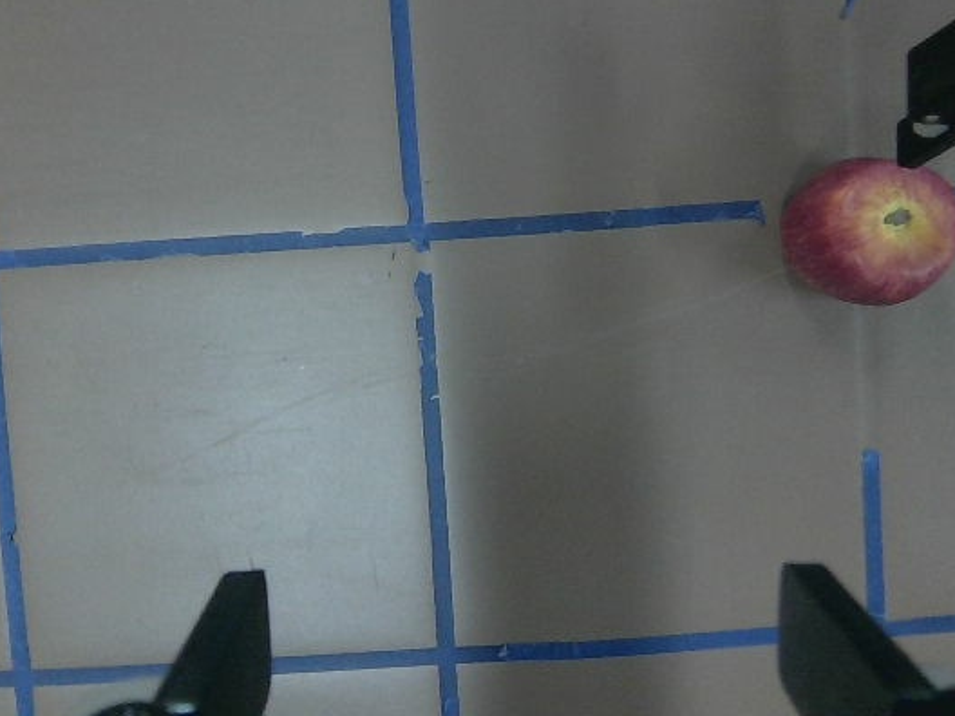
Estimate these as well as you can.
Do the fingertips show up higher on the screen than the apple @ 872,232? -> No
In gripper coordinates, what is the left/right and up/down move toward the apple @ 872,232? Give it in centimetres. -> Right: 18.0 centimetres, up: 5.6 centimetres
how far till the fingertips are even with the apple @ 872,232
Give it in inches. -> About 9.4 inches
